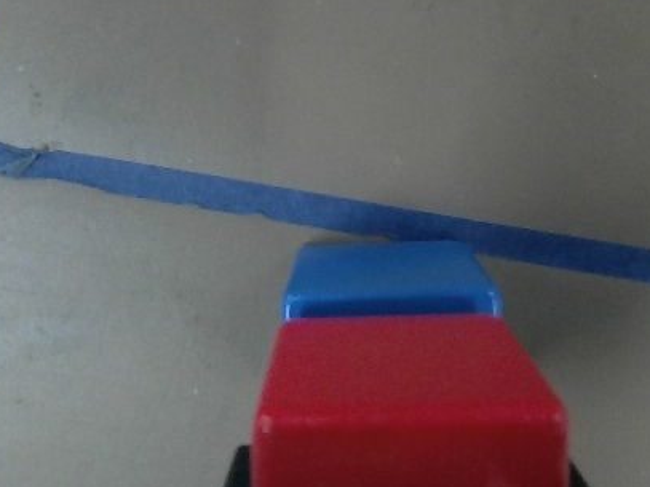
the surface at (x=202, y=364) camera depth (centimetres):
22.2
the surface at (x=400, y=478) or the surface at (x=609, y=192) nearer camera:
surface at (x=400, y=478)
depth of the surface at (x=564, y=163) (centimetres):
20.5
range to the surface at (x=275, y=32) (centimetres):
20.0
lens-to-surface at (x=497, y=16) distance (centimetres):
19.7
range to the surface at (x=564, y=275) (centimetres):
21.2
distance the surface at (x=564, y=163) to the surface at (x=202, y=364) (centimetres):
12.0
